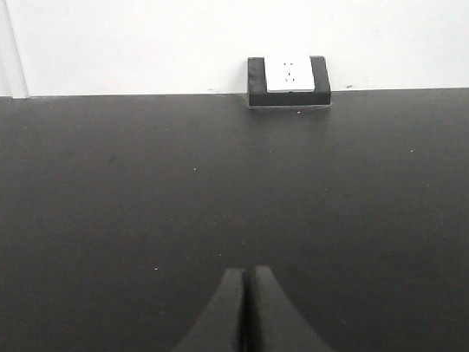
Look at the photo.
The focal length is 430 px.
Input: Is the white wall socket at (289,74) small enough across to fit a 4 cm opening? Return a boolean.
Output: false
